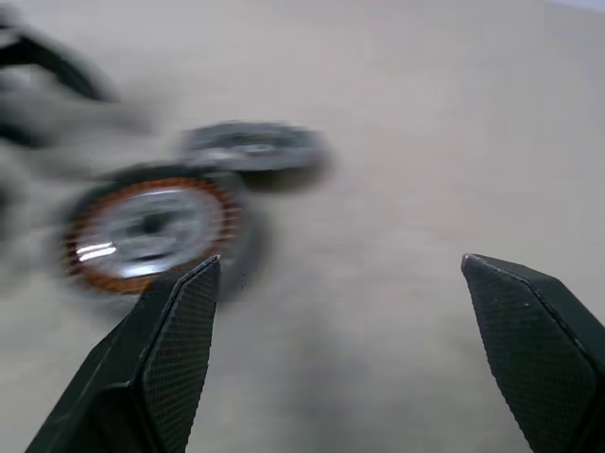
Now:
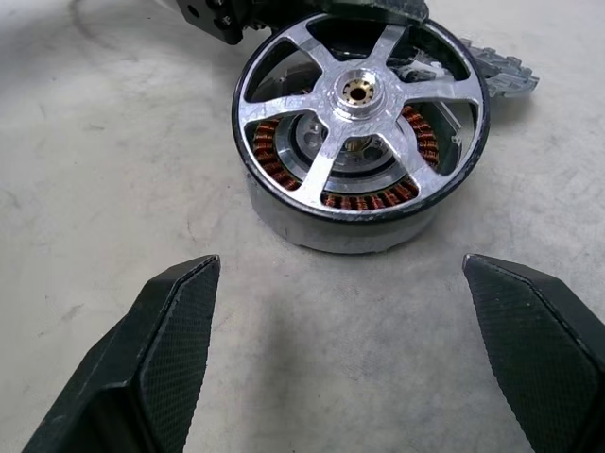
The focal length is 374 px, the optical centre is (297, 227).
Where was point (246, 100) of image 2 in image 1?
moved
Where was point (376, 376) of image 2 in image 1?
hidden
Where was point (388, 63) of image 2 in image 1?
moved
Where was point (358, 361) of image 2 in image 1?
hidden
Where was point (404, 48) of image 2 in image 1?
moved
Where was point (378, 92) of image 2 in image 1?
moved
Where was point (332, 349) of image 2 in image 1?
hidden
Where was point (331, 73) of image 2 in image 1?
moved
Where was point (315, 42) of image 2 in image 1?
moved
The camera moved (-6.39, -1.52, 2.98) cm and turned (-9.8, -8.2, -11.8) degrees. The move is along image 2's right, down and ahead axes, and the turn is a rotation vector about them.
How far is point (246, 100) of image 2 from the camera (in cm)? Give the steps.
Match in image 1: it moved, so can't triangulate
Estimated depth ≈ 13.6 cm
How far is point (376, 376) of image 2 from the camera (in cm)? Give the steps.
Match in image 1: hidden, so can't triangulate
Estimated depth ≈ 12.1 cm
